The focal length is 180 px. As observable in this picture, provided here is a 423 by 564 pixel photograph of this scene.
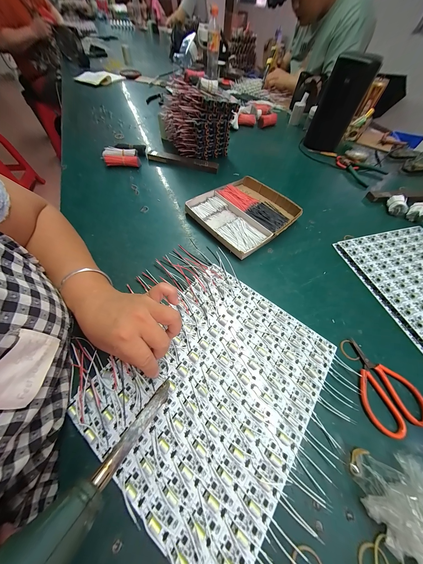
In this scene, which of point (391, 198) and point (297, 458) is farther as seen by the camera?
point (391, 198)

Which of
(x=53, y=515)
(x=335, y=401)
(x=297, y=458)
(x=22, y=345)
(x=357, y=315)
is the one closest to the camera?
(x=53, y=515)

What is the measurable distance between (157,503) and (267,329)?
229 millimetres

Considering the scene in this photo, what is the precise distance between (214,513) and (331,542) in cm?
11.6

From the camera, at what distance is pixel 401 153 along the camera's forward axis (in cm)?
59.6

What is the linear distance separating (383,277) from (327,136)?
56.1 centimetres

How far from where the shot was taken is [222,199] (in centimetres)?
42.5

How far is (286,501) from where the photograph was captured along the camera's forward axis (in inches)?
7.31

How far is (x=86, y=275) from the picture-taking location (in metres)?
0.232

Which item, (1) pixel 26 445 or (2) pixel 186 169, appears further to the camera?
(2) pixel 186 169

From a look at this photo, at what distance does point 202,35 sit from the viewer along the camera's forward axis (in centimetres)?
93.7

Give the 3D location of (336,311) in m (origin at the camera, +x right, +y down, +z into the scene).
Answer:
(0.214, 0.050, 0.305)

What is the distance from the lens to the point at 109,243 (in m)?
0.358

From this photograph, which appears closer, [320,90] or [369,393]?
[369,393]

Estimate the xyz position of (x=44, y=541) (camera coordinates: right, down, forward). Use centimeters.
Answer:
(-9.7, 15.1, 10.3)

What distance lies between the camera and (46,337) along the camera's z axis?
0.557 ft

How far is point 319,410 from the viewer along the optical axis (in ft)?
0.754

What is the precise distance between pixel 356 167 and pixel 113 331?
785 mm

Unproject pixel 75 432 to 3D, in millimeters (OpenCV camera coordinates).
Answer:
(-155, 172, 203)

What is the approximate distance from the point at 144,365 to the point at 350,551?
0.269 metres

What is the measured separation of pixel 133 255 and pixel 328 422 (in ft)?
1.286

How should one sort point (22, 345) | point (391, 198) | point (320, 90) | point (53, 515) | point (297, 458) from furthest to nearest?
point (320, 90)
point (391, 198)
point (297, 458)
point (22, 345)
point (53, 515)

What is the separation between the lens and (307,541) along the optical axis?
17.2cm
